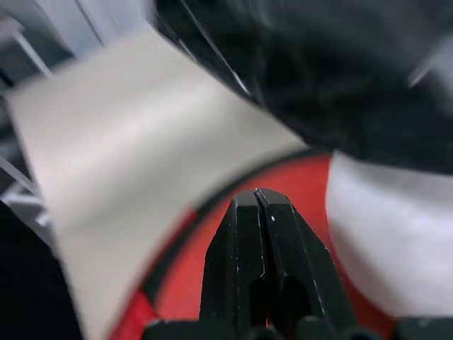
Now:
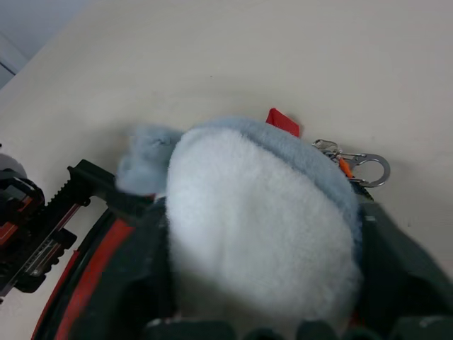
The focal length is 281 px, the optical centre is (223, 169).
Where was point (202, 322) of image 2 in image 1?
on the gripper
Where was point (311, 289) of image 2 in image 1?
out of view
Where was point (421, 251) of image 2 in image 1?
on the gripper
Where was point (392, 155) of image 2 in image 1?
out of view
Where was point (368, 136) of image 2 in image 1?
out of view
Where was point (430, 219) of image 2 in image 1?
out of view
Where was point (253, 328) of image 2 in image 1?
on the gripper
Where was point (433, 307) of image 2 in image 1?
on the gripper
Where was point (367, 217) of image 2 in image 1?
on the gripper
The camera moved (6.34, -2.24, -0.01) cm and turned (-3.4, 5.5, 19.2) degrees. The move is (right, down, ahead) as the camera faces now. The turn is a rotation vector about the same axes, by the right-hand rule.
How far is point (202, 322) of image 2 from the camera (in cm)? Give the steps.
In image 1: it moves with the camera, so can't triangulate
Depth by eye: about 5.4 cm
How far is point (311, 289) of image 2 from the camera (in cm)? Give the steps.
In image 1: out of view, so can't triangulate
Depth by eye: about 6.6 cm
